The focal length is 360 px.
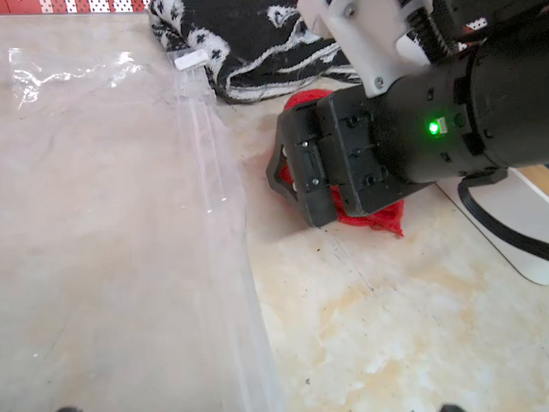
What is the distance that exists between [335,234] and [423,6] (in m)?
0.164

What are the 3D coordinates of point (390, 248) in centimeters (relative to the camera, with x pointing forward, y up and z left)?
(30.5, -3.4, -9.5)

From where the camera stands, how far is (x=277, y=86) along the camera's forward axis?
1.397 ft

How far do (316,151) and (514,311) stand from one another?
0.205 meters

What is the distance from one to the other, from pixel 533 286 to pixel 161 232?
308 mm

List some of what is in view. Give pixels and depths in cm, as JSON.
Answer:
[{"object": "vacuum bag", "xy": [82, 249], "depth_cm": 23.2}]

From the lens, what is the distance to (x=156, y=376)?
7.46 inches

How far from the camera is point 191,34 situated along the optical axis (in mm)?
387

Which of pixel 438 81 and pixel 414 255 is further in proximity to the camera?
pixel 414 255

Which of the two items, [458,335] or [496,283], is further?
[496,283]

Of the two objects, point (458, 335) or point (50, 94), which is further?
point (50, 94)

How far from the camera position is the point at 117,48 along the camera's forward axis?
431 mm

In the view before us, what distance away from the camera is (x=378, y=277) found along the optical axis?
280 millimetres

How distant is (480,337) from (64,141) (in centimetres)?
35.5

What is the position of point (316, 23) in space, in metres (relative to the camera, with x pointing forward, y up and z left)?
(0.233, 0.107, -0.025)

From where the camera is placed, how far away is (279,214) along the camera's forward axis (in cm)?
30.1

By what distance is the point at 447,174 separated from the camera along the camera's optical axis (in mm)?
193

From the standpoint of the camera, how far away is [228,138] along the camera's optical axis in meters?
0.359
